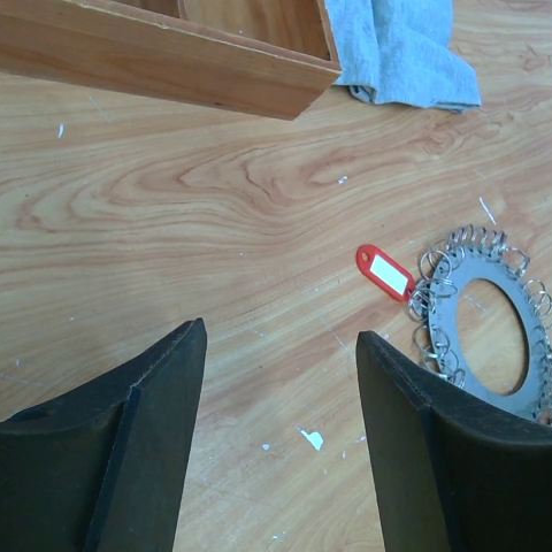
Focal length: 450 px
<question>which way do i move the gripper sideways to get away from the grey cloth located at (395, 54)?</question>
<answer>left</answer>
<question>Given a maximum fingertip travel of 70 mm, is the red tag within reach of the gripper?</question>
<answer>no</answer>
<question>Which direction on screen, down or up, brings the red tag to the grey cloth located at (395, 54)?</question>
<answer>up</answer>
